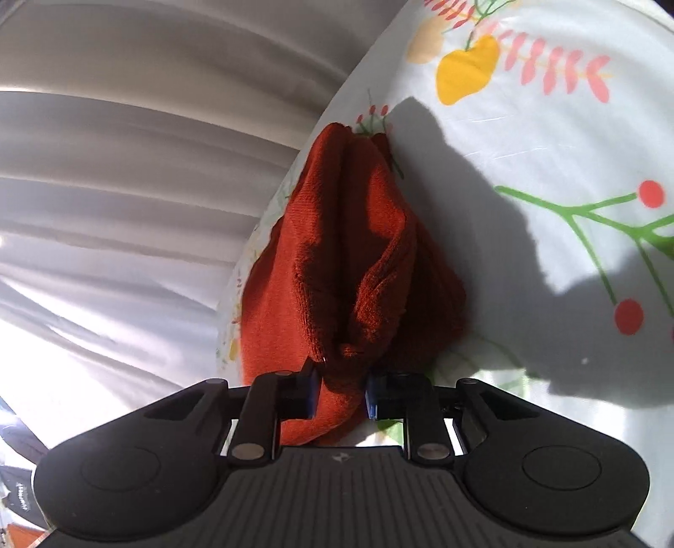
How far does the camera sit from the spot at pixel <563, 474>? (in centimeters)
4.2 centimeters

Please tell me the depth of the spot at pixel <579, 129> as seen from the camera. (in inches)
3.6 inches

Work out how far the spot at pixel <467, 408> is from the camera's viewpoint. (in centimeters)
7.6 centimeters

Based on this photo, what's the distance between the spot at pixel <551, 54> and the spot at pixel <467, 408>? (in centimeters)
16.2 centimeters

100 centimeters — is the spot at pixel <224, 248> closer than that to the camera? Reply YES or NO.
YES

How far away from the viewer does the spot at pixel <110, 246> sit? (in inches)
21.1 inches

